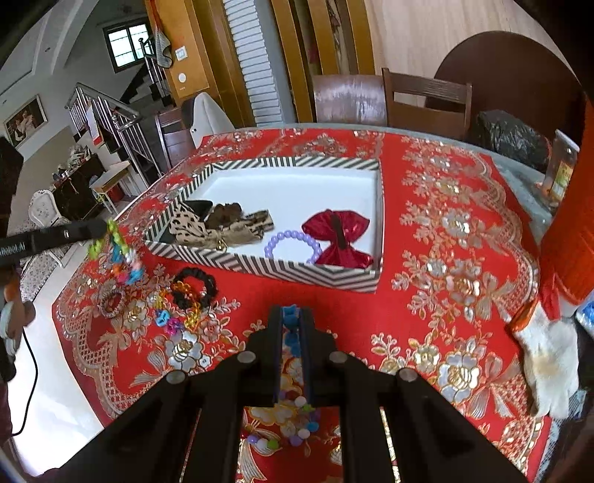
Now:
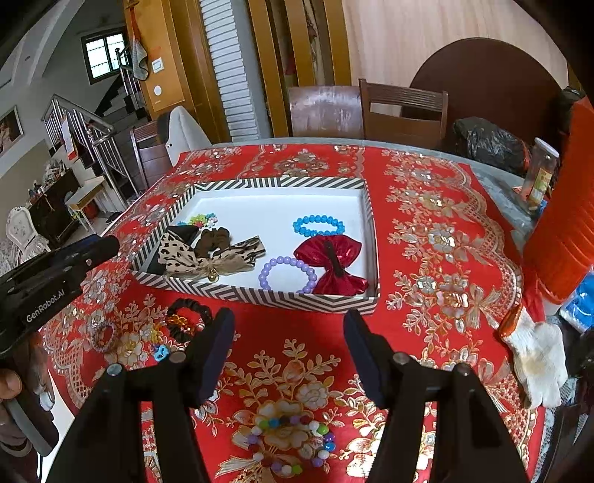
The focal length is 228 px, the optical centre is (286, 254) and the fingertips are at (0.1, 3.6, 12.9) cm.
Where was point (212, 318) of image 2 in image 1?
[215, 287]
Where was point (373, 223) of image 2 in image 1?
[383, 202]
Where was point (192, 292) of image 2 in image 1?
[199, 261]
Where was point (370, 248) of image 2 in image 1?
[378, 226]
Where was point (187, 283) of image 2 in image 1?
[194, 251]
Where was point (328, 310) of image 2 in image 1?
[329, 283]
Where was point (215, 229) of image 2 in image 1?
[228, 204]
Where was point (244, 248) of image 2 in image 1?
[253, 221]
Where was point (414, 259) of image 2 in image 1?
[426, 241]
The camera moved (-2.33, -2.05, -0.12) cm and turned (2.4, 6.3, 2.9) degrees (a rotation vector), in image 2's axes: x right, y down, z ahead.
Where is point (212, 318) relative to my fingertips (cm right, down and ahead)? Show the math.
Match in image 1: (215, 287)
Lens distortion: too large to triangulate
Depth ~ 24.9 cm
Right of the camera ~ -8.7 cm
Down from the camera ~ 7.6 cm
Offset = (right, down, depth) - fingertips = (-8.7, 7.6, 24.9) - (0.1, 3.6, 12.9) = (-8.8, 4.0, 12.0) cm
Would closing now pinch that exact spot? no
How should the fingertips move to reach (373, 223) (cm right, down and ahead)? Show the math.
Match in image 1: (383, 202)
Lens distortion: too large to triangulate
Depth ~ 26.9 cm
Right of the camera ~ 10.8 cm
Down from the camera ~ -3.8 cm
Offset = (right, down, depth) - fingertips = (10.8, -3.8, 26.9) - (0.1, 3.6, 12.9) = (10.7, -7.4, 14.0) cm
Would closing now pinch that exact spot? no
